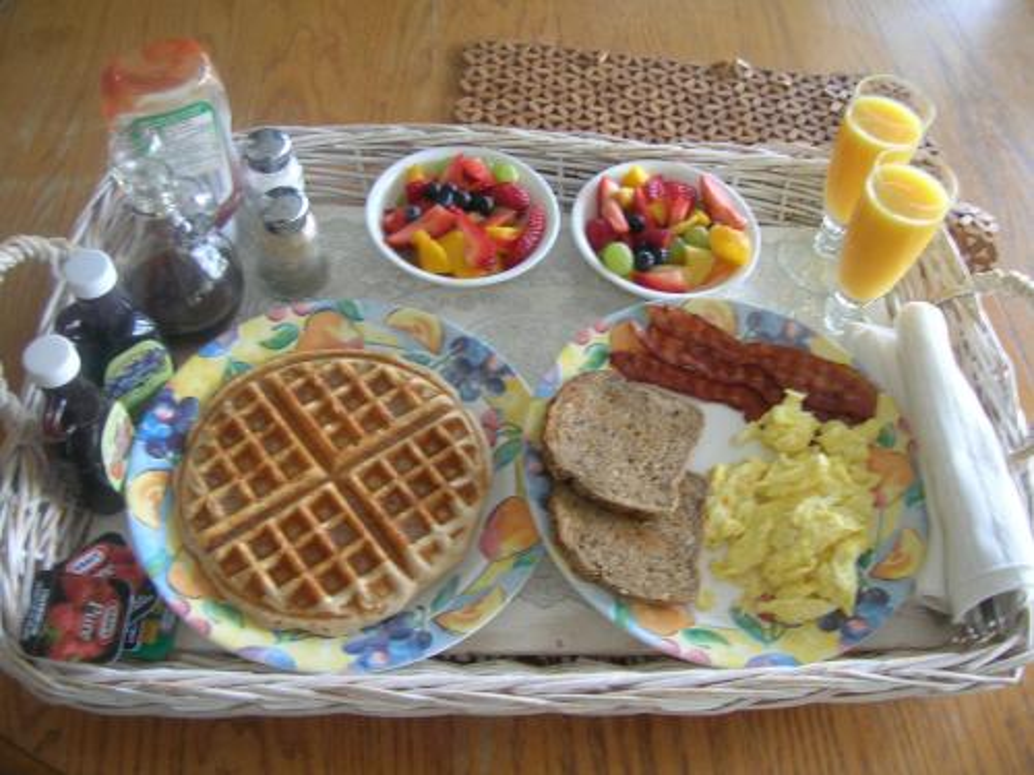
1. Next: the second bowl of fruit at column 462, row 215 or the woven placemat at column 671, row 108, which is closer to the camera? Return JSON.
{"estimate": "second bowl of fruit"}
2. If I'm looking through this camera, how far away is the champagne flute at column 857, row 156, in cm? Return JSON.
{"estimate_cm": 91.9}
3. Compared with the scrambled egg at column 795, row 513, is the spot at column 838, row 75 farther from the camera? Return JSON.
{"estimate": true}
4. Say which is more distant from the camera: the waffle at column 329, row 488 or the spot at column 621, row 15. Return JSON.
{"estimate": "spot at column 621, row 15"}
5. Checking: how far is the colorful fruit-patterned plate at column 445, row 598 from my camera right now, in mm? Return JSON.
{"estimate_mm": 788}
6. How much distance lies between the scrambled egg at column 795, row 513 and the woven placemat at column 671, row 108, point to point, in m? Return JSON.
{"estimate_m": 0.506}
